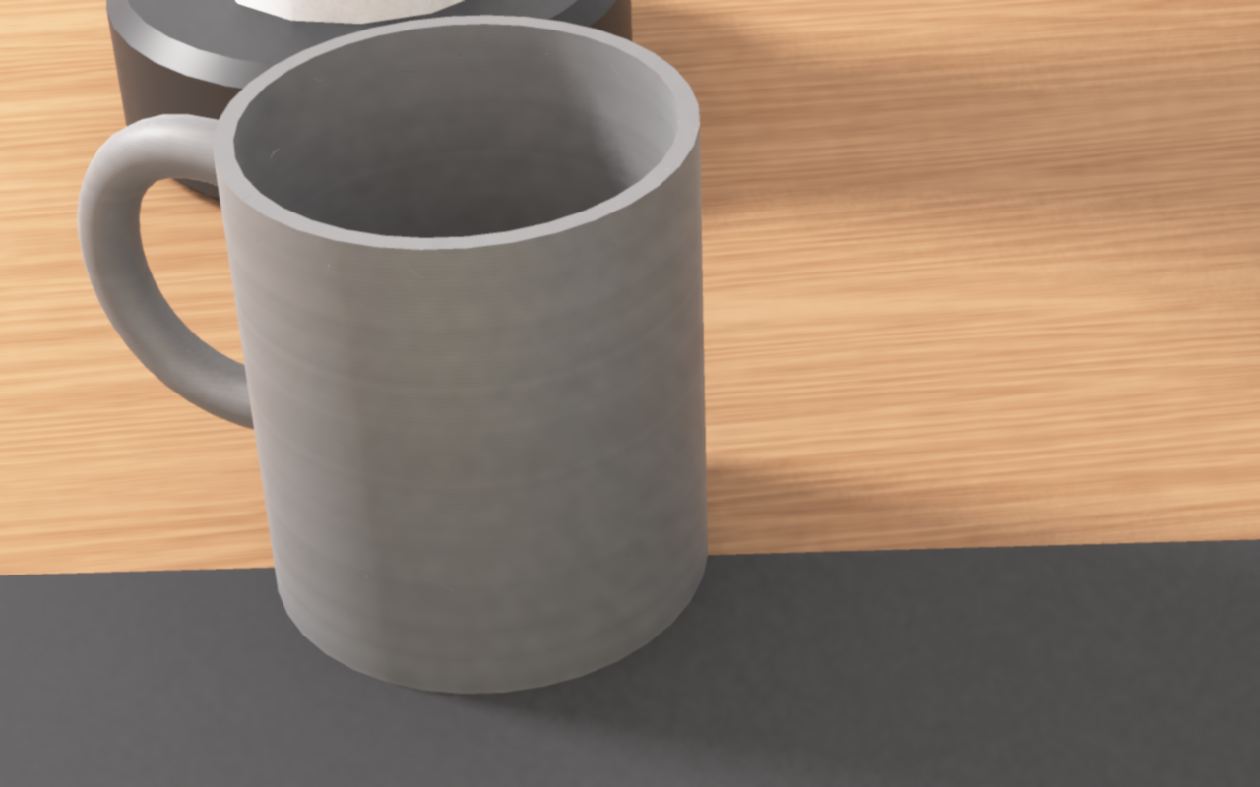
1. How far do you reckon the mug at pixel (449, 371) is from the surface at (274, 58)?
1. 0.10 m
2. 0.16 m
2. 0.16 m
2. Please tell me the depth of the mug at pixel (449, 371) as seen from the camera.
1. 0.34 m
2. 0.16 m
1. 0.34 m
3. What's the range from the camera to the surface at (688, 91)?
1. 0.36 m
2. 0.17 m
3. 0.25 m
1. 0.36 m
4. Is the surface at (508, 363) more in the foreground than the surface at (716, 425)?
1. Yes
2. No
1. Yes
5. Compared with the surface at (274, 58), is the surface at (669, 609) closer to the camera?
1. No
2. Yes
2. Yes
6. Please report the distance between the lens and the surface at (195, 633).
1. 0.39 m
2. 0.84 m
1. 0.39 m
7. What's the camera depth reading for the surface at (276, 356)?
1. 0.51 m
2. 0.35 m
2. 0.35 m
